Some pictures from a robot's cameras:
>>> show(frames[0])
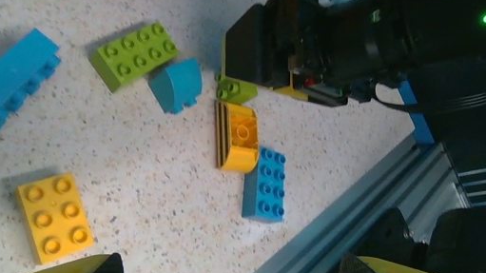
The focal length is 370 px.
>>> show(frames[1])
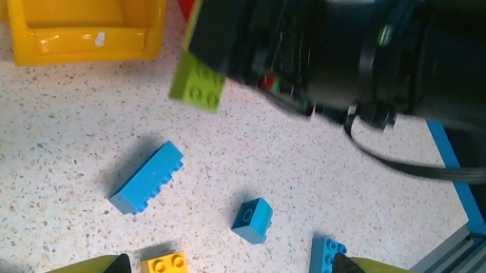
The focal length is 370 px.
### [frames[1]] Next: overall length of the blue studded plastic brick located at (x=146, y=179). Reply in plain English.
In the real world, the longest dimension of the blue studded plastic brick located at (x=146, y=179) is about 6.8 centimetres.

